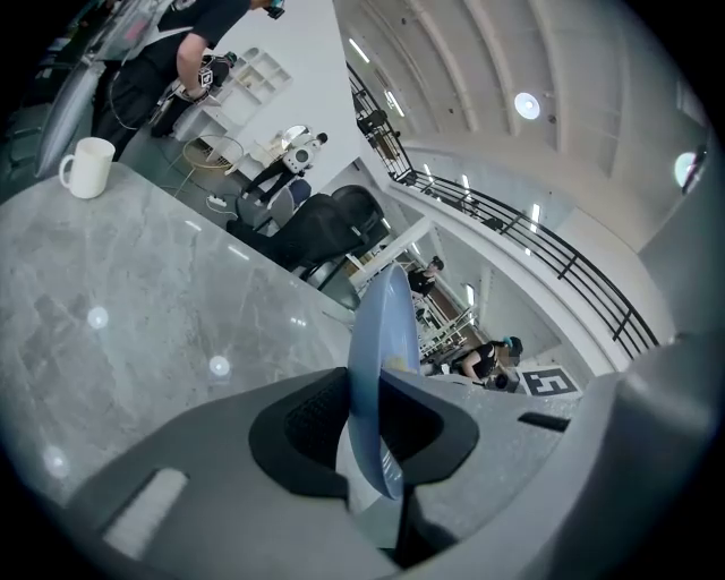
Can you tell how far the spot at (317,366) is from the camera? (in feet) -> 1.3 ft
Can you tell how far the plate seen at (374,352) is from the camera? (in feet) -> 0.3 ft
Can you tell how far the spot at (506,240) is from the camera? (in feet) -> 7.6 ft
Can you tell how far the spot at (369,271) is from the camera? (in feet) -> 12.6 ft
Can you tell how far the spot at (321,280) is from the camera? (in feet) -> 8.7 ft
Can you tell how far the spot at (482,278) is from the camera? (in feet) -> 11.3 ft
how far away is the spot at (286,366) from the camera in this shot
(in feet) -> 1.1 ft
